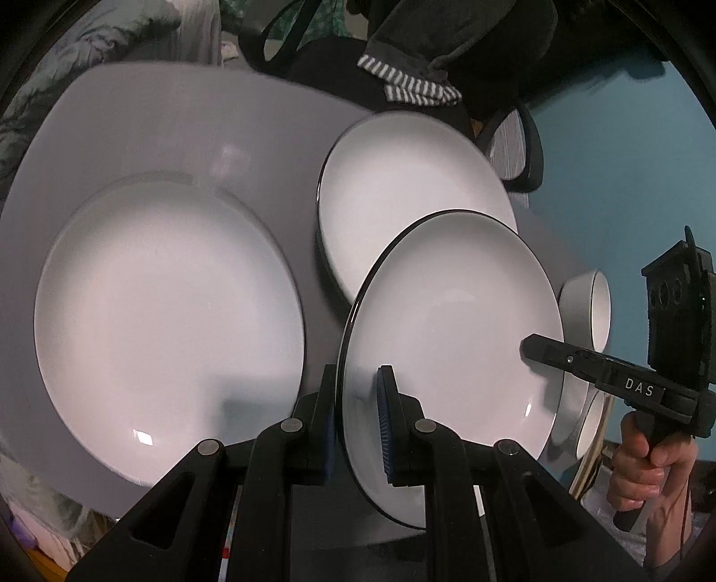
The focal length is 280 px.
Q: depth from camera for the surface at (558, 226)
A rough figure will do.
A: Its depth is about 581 millimeters.
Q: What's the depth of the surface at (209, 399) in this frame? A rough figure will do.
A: Its depth is about 135 millimeters.
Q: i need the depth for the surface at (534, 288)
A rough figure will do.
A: It's roughly 156 millimeters from the lens.
